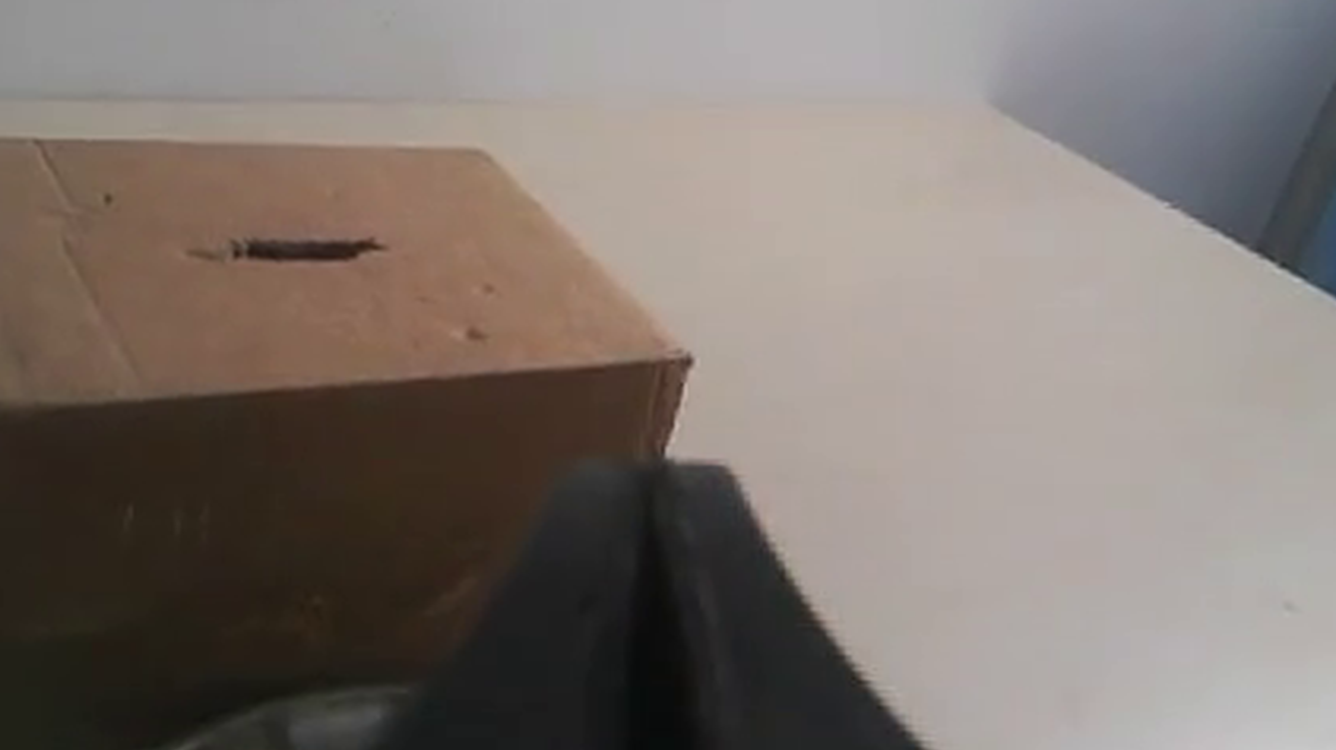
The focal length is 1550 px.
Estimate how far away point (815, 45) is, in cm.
101.2
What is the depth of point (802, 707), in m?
0.082
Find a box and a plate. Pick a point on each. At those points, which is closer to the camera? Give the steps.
Box: pixel (182, 435), depth ≈ 34.5 cm
Plate: pixel (321, 729), depth ≈ 38.9 cm
Depths: 34.5 < 38.9
Closer to the camera: box
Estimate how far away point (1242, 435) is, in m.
0.746
